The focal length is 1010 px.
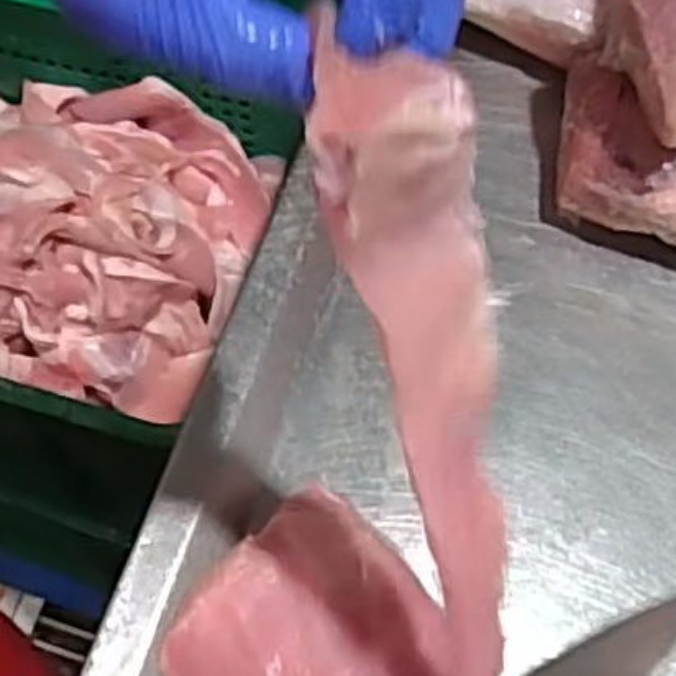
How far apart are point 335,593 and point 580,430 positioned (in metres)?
0.19

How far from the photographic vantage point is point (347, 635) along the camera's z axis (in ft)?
1.62

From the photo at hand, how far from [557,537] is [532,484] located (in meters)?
0.03

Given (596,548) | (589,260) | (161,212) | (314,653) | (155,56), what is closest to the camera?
(155,56)

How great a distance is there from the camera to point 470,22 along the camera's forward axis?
70.3 centimetres

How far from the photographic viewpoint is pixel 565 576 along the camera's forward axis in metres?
0.56

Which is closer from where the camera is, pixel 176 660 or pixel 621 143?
pixel 176 660

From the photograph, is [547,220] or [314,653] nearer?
[314,653]

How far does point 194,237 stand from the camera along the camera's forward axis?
2.783ft

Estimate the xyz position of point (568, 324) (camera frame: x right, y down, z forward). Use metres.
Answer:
(0.142, -0.009, 0.629)

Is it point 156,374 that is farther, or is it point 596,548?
point 156,374

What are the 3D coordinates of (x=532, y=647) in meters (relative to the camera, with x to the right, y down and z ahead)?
(0.101, 0.160, 0.540)

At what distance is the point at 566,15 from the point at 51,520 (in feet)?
1.98

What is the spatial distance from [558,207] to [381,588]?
0.28 metres

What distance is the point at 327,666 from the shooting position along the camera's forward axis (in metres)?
0.48

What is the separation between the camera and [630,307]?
644mm

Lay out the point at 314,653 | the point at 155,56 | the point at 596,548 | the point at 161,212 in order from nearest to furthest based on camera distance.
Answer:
the point at 155,56 → the point at 314,653 → the point at 596,548 → the point at 161,212

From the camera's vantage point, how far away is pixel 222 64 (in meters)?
0.25

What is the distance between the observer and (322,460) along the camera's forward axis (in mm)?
585

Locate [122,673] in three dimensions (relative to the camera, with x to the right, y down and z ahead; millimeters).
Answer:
(-106, 164, 502)

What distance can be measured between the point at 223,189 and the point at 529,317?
15.06 inches

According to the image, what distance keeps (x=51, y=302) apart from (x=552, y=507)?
439 millimetres

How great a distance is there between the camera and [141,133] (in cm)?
89.9
